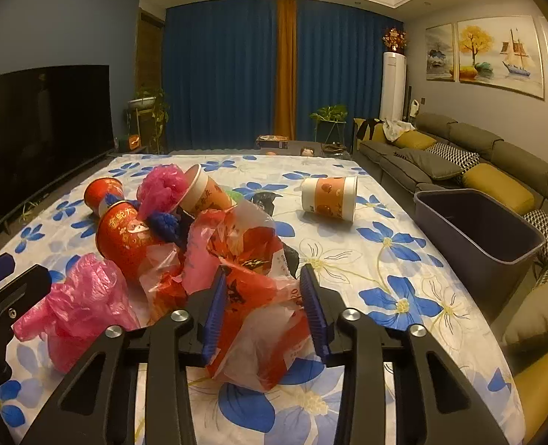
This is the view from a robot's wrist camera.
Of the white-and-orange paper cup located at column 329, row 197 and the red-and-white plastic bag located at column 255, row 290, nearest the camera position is the red-and-white plastic bag.
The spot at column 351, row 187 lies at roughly 1.0 feet from the camera.
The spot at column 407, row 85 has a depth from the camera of 8.5 feet.
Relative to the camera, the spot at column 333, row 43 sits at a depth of 8.2 feet.
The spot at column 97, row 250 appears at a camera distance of 0.8 feet.
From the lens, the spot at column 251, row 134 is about 10.4 feet away.
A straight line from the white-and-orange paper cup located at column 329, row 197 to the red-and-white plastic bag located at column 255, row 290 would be 0.8 feet long.
